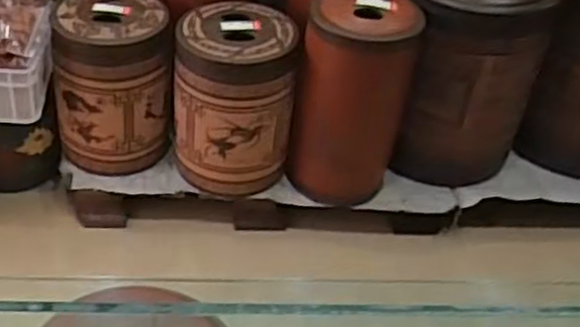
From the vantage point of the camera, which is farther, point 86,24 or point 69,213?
point 69,213

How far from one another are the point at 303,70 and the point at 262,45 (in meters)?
0.13

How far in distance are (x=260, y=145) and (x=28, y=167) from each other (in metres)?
0.65

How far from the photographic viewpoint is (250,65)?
165.7 centimetres

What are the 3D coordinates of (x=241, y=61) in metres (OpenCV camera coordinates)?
(-0.109, -0.226, 1.651)

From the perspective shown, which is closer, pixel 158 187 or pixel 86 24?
pixel 86 24

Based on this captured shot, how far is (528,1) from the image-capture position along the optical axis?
5.619 feet

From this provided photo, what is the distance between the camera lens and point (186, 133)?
70.74 inches

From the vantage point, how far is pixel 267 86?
1.70 meters

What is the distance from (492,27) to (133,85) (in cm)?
82.0

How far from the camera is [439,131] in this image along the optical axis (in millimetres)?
1824

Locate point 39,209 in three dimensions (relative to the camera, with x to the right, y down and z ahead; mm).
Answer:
(-675, 125, 1928)

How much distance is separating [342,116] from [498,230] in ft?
1.69

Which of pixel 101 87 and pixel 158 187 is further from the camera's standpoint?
pixel 158 187

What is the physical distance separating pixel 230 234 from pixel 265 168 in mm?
246

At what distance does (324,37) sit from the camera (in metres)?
1.73

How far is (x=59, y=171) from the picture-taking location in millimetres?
1946

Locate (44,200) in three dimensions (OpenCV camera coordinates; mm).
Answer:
(-669, 101, 1948)

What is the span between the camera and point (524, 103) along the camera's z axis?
1.89 m

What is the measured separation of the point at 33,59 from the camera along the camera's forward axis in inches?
64.14

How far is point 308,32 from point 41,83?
654 millimetres
